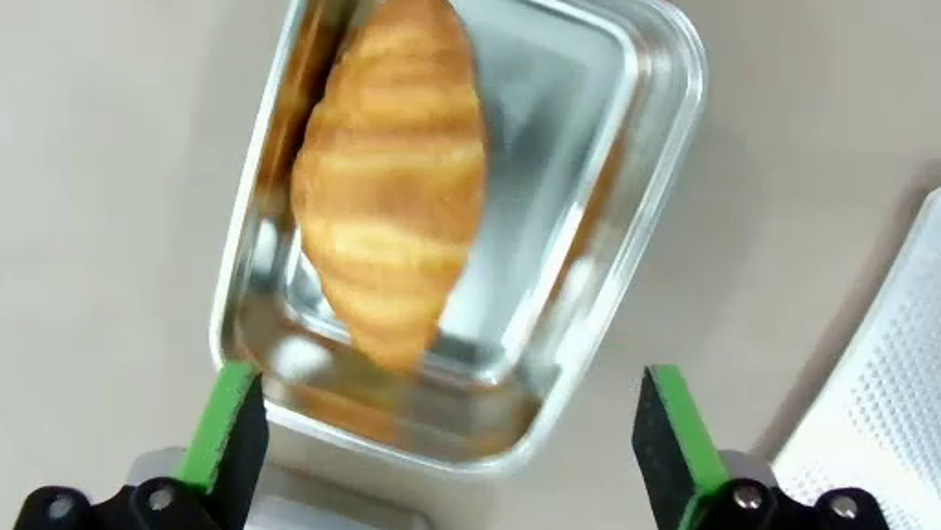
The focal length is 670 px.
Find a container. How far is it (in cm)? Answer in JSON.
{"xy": [589, 61], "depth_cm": 23.9}
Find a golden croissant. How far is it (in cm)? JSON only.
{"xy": [389, 164], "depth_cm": 21.4}
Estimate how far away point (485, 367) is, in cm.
28.0
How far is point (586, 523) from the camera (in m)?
0.309
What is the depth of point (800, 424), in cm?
28.0
